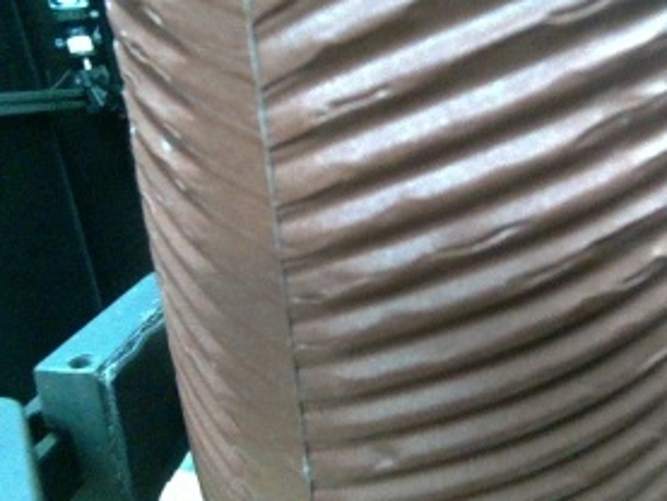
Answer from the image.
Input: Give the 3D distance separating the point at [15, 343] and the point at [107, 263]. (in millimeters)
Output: 242
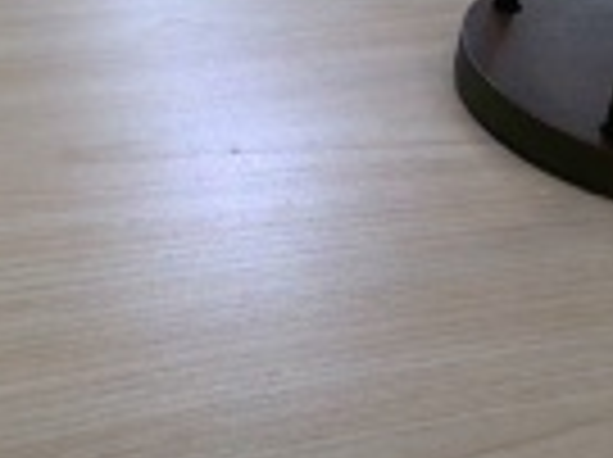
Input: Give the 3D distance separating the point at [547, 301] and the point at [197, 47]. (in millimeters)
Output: 123
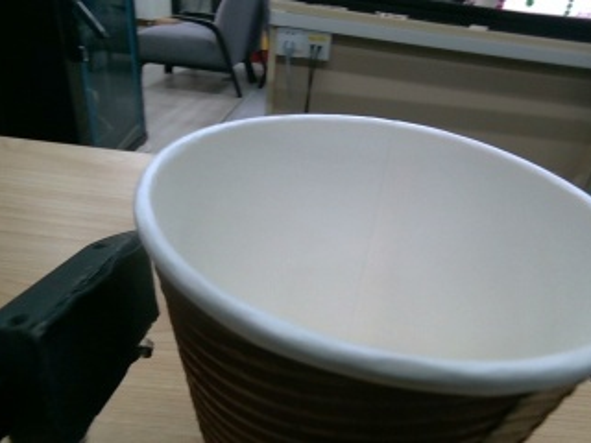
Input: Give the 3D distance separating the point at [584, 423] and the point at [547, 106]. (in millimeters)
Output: 1443
